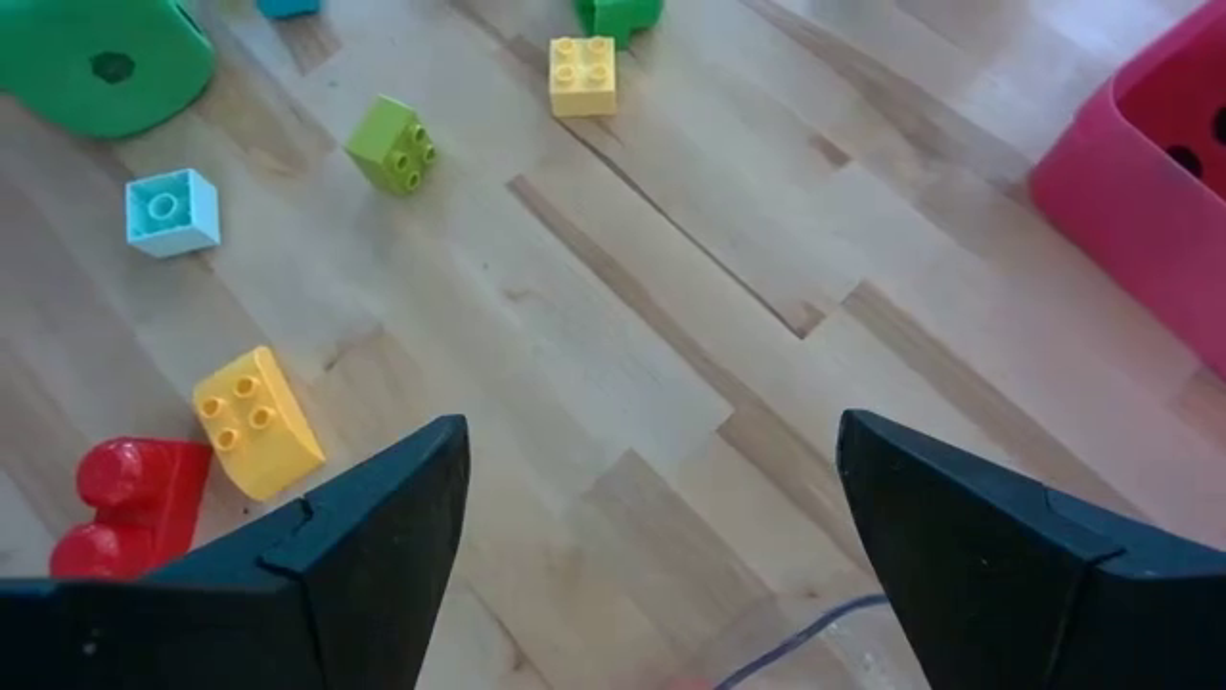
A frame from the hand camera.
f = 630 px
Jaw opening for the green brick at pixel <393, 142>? approximately 1.5 inches
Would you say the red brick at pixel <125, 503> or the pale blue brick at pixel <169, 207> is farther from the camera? the pale blue brick
